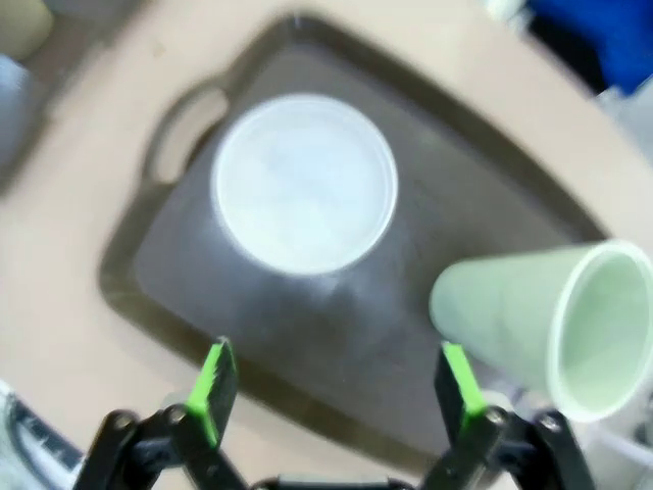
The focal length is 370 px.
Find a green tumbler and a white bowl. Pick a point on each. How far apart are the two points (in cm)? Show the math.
Green tumbler: pixel (541, 317), depth ~ 14.2 cm
White bowl: pixel (304, 183), depth ~ 25.1 cm
Difference in the image plane ~ 13.4 cm
Depth difference = 25.1 - 14.2 = 10.9 cm
Distance = sqrt(difference in the image plane**2 + depth difference**2) = sqrt(13.4**2 + 10.9**2) = 17.3 cm
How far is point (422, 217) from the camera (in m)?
0.288
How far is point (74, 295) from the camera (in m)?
0.259
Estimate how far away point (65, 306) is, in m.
0.258
